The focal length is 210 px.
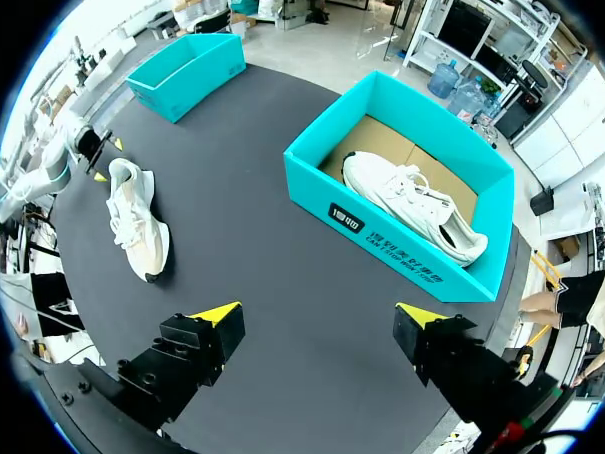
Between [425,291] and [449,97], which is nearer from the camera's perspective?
[425,291]

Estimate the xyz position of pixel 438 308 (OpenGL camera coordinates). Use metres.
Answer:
(0.261, -0.159, -0.323)

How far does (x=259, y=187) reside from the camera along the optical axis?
400 mm

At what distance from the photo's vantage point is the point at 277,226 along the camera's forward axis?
0.38 metres

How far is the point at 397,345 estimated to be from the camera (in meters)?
0.31

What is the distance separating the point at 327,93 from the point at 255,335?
588mm

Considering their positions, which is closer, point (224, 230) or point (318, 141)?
point (318, 141)

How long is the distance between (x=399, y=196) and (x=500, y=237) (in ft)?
0.69

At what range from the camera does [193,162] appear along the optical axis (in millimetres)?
424

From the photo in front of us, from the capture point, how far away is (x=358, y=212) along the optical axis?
26.4 cm

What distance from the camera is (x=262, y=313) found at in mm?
333

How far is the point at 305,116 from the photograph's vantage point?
1.493ft

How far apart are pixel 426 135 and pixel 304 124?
11.09 inches

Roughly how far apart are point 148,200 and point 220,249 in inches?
9.06

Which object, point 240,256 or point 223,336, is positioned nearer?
point 223,336

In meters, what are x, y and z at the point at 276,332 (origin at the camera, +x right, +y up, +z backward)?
(-0.047, -0.178, -0.323)

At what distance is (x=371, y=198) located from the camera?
0.32 m
